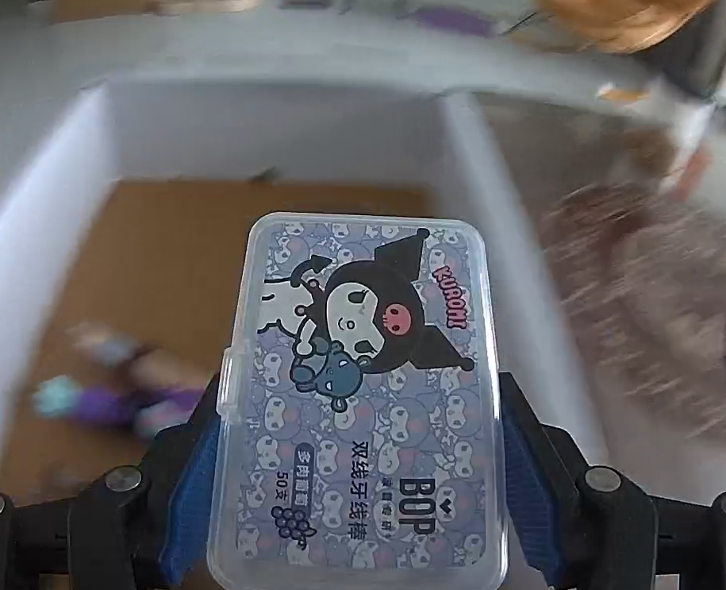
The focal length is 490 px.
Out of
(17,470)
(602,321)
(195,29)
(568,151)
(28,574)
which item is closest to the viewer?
(28,574)

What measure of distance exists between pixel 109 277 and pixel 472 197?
0.933 feet

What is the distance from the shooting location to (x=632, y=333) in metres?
0.371

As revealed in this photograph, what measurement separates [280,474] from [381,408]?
26 millimetres

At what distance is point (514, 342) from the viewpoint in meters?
0.251

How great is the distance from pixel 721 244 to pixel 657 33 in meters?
1.855

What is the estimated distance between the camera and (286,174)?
0.432 m

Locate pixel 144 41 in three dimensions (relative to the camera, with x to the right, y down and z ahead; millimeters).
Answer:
(-1120, -1279, 2111)

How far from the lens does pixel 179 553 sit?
2.80 inches

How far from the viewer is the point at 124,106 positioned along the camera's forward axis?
37.4 centimetres

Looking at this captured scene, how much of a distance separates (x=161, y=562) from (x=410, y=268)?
0.086 m

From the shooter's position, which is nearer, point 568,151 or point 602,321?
point 602,321

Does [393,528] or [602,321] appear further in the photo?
[602,321]

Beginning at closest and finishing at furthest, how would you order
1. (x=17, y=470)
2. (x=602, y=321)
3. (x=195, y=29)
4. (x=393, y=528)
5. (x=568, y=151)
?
(x=393, y=528) < (x=17, y=470) < (x=602, y=321) < (x=568, y=151) < (x=195, y=29)

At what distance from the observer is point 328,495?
0.319ft

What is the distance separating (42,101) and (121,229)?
1962mm

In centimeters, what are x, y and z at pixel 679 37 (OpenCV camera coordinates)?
(187.6, -148.3, 218.2)

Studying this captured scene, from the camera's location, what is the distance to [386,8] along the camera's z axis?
2.567 m

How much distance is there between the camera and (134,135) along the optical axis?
1.295 ft

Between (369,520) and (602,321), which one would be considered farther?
(602,321)

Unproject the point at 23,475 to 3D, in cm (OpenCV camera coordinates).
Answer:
(-21.5, 11.8, 24.6)

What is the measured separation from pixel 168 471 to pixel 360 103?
364 millimetres

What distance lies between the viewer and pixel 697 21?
206.7 centimetres
